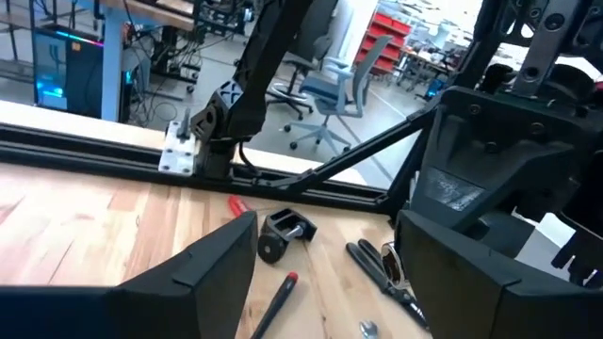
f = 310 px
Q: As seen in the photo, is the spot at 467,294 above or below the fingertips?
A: below
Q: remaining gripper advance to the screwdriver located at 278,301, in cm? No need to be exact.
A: 18 cm
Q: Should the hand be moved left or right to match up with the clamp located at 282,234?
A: left
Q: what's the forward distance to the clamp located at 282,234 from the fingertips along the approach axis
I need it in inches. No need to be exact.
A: 10 in
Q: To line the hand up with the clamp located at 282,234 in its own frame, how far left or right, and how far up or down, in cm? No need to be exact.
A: left: 4 cm and down: 17 cm
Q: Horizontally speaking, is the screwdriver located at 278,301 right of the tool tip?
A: no
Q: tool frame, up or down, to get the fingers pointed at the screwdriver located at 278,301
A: down
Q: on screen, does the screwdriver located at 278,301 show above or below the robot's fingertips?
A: below
